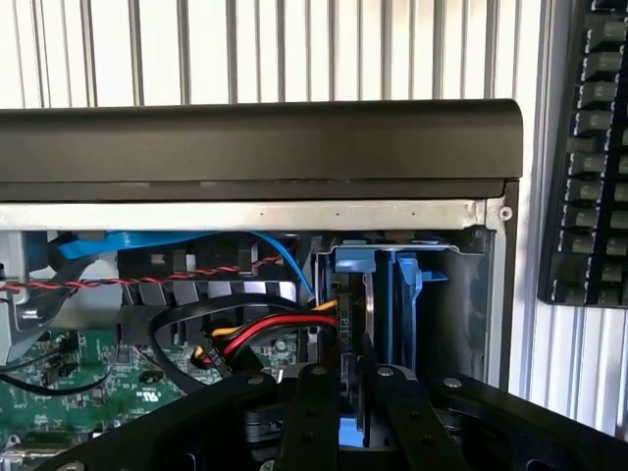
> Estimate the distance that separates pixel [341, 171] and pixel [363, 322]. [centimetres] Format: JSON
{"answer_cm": 7}
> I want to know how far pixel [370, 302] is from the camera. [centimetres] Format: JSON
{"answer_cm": 17}
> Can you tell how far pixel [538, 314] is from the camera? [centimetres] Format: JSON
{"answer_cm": 32}
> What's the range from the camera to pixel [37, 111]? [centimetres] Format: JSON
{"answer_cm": 15}
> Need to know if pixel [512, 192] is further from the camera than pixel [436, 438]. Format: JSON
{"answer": true}
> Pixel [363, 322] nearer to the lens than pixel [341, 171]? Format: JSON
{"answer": false}
